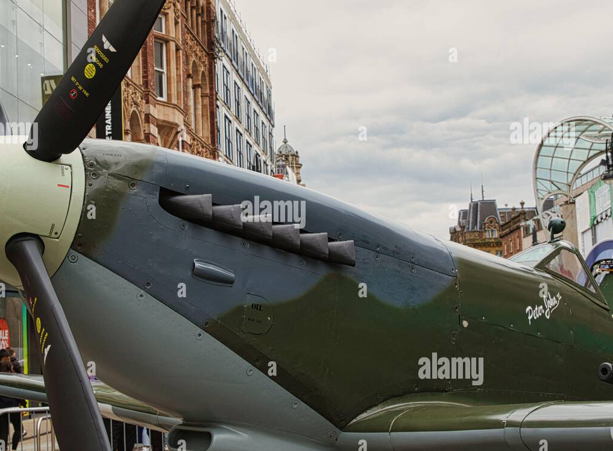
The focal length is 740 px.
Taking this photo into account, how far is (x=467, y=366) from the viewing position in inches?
214

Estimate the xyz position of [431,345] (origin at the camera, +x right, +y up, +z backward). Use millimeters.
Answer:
(870, -840, -5228)

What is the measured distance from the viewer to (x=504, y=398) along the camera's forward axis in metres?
5.66

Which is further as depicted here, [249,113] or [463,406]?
[249,113]

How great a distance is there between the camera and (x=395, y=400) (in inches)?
199

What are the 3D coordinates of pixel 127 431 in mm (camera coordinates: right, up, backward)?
(-2169, -2496, -8894)

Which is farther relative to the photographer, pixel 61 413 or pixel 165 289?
pixel 165 289

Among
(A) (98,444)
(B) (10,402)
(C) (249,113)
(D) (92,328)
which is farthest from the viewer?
(C) (249,113)

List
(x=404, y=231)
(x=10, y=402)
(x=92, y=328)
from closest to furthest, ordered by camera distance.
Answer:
(x=92, y=328) → (x=404, y=231) → (x=10, y=402)

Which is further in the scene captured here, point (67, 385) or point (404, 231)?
point (404, 231)

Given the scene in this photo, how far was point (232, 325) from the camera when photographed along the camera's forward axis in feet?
14.9

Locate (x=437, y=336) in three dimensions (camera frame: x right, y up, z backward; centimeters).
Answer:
(92, -78, -527)

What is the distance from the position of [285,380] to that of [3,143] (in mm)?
2194

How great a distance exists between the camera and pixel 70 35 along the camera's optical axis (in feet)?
73.0

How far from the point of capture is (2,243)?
3972 millimetres

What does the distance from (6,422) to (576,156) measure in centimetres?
5612

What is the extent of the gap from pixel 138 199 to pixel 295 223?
102 cm

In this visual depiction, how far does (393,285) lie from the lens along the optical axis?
5.09 metres

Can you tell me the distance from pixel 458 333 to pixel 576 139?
2246 inches

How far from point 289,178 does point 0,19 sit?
2126 inches

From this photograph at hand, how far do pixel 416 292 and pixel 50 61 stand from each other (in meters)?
18.5

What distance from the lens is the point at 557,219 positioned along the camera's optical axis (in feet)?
23.7

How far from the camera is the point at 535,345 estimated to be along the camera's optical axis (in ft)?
19.2
